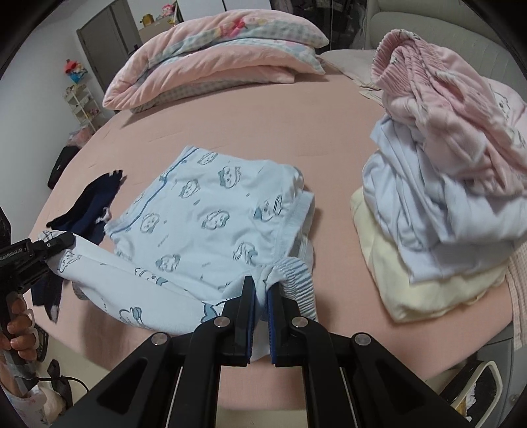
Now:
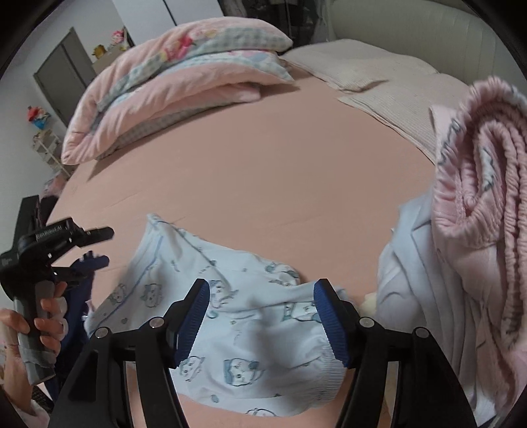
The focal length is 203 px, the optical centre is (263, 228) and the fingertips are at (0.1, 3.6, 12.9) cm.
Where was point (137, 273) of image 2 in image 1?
[164, 181]
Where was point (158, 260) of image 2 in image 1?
[189, 170]
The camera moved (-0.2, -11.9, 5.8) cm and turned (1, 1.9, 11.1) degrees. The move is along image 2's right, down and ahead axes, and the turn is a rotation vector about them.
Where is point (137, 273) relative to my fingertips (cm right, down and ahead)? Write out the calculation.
In image 1: (164, 181)
Lens distortion: too large to triangulate
Depth ≈ 27.9 cm
Right of the camera ≈ -20.5 cm
Down from the camera ≈ 7.2 cm
From the fingertips = (right, down, depth) − fingertips = (-20.5, 7.2, 27.9) − (0.1, 3.6, 12.9) = (-20.6, 3.6, 15.0) cm
Between the fingers? no
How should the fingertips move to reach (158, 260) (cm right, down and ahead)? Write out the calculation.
In image 1: (189, 170)
Lens distortion: too large to triangulate
Depth ≈ 28.0 cm
Right of the camera ≈ -16.1 cm
Down from the camera ≈ 4.8 cm
From the fingertips = (right, down, depth) − fingertips = (-16.1, 4.8, 28.0) − (0.1, 3.6, 12.9) = (-16.2, 1.2, 15.1) cm
Between the fingers? no
